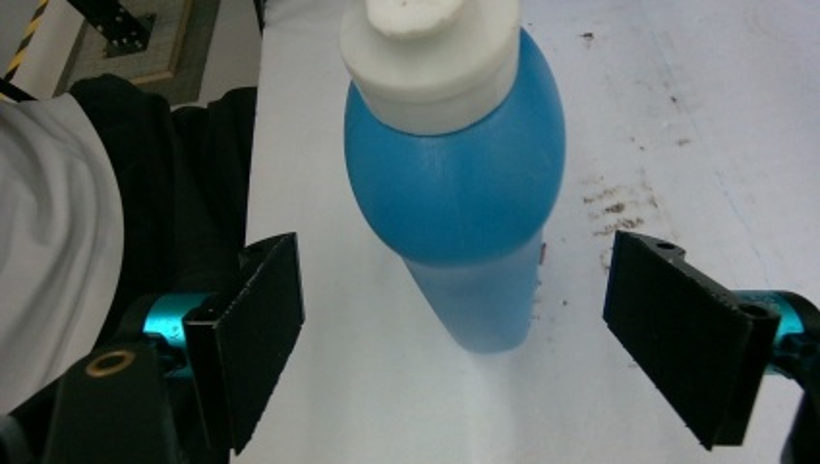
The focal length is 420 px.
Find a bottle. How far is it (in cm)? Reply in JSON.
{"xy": [453, 116], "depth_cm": 7.4}
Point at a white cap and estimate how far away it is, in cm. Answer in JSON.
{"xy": [428, 49], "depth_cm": 6.5}
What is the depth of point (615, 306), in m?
0.11
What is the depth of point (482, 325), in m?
0.16
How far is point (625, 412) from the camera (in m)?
0.21
